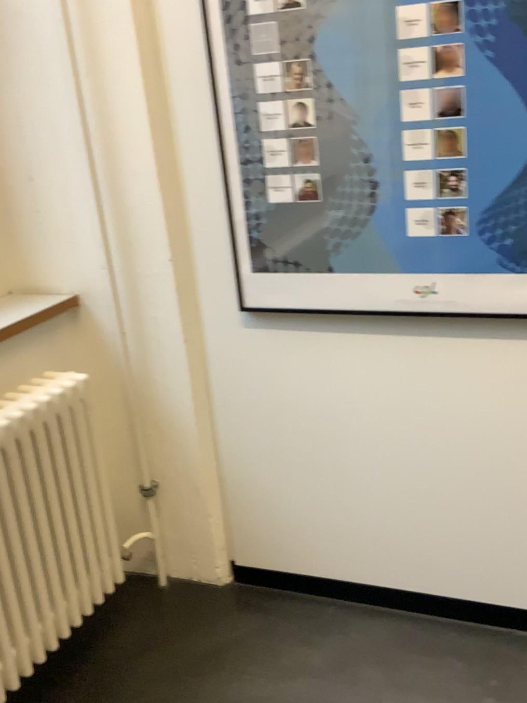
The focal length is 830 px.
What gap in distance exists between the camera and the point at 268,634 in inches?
86.4

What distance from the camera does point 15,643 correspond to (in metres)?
1.90

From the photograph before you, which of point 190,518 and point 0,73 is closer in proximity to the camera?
point 0,73

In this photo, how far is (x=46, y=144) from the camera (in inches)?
84.4

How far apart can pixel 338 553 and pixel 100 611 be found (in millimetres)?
676

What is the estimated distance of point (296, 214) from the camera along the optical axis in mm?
1924

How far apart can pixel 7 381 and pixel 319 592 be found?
1006 mm

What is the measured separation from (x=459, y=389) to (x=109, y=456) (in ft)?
3.24

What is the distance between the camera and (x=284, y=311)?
6.68 ft

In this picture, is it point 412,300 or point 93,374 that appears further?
point 93,374

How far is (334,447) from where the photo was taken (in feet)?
6.96

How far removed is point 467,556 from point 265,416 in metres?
0.62

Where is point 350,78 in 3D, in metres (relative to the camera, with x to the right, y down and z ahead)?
(0.19, -0.58, 1.76)

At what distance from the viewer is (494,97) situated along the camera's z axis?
5.42 feet

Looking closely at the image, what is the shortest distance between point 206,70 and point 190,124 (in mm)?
133

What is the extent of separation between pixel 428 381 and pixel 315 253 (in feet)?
1.33

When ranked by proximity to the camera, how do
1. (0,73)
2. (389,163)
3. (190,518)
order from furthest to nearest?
1. (190,518)
2. (0,73)
3. (389,163)

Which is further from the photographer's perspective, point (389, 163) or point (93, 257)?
point (93, 257)

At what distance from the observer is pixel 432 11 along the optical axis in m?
1.65

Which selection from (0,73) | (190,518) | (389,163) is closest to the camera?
(389,163)

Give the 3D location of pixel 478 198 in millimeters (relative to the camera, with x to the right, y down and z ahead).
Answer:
(457, -324, 1739)

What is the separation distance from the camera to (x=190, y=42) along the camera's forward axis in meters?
1.91

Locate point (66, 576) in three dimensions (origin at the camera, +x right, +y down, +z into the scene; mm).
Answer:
(-472, 539, 2037)
